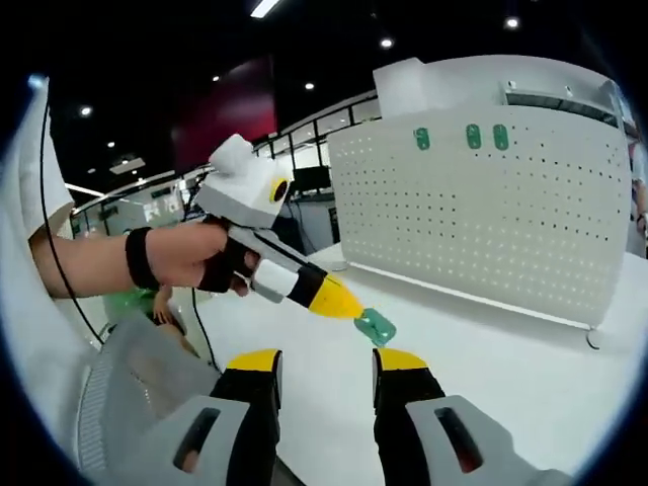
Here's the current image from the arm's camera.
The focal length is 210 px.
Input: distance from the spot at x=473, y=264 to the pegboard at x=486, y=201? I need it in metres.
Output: 0.125 m
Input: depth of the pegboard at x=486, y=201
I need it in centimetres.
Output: 28.9 cm
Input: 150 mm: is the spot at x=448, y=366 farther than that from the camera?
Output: yes
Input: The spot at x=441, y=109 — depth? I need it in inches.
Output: 11.1 in
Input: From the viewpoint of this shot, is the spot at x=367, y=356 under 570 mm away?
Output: yes
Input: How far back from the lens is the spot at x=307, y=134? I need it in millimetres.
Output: 4524 mm
